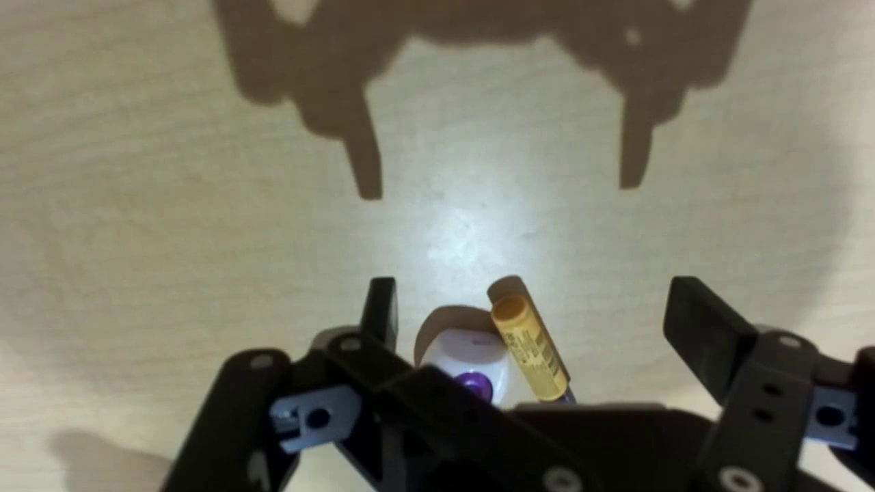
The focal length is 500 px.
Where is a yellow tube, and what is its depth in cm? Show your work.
Position in the image: (523, 333)
Edge pixels: (514, 357), (548, 337)
Size in pixels = √((548 − 514)² + (357 − 337)²) = 39 px
Actual size ≈ 1.6 cm
Depth = focal length × actual size ÷ size in pixels = 500 × 1.6 ÷ 39 = 20.5 cm
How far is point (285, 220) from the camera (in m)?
0.18
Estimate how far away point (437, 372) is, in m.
0.10
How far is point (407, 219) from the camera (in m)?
0.19
